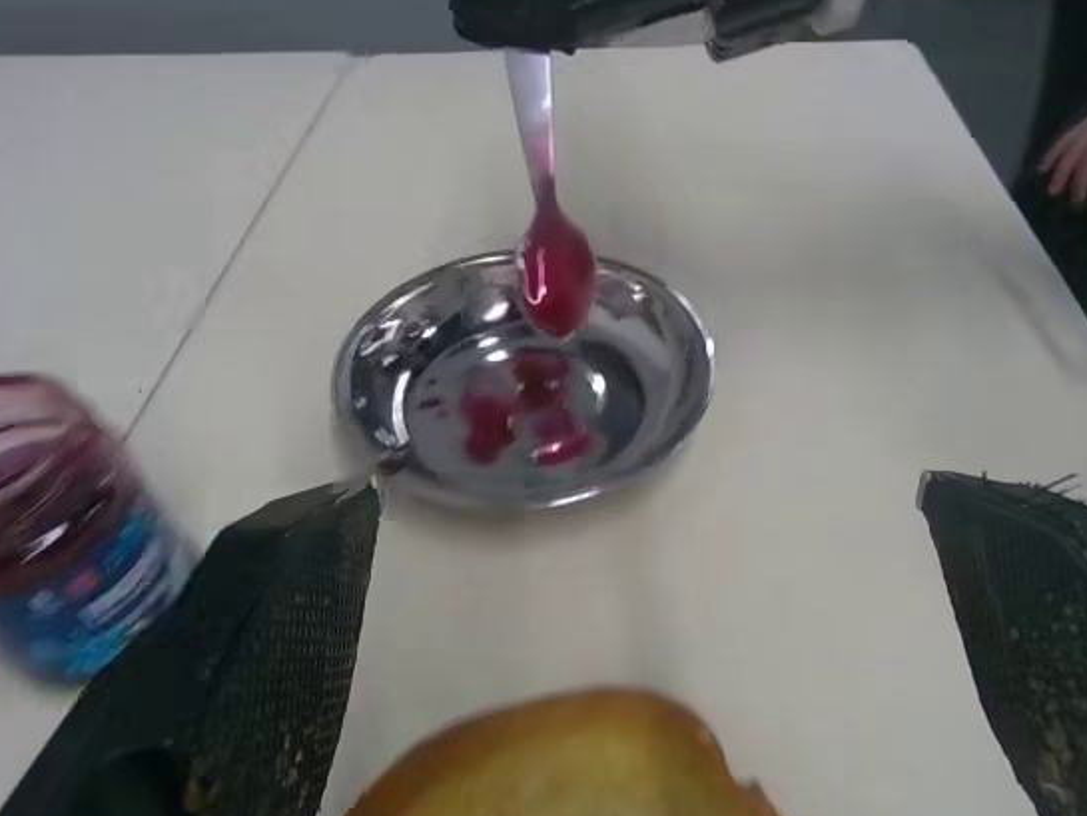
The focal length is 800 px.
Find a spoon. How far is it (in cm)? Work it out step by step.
Position in the image: (559, 266)
Endpoints: (543, 54), (562, 338)
Size in the image = √((562 - 543)² + (338 - 54)²) = 285 px
Real size ≈ 9.4 cm
Depth = focal length × real size / size in the image = 800 × 9.4 / 285 = 26.4 cm
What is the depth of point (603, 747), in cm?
19.6
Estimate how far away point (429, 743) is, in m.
0.200
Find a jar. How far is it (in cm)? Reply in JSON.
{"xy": [66, 559], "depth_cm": 20.2}
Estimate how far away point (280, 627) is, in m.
0.070
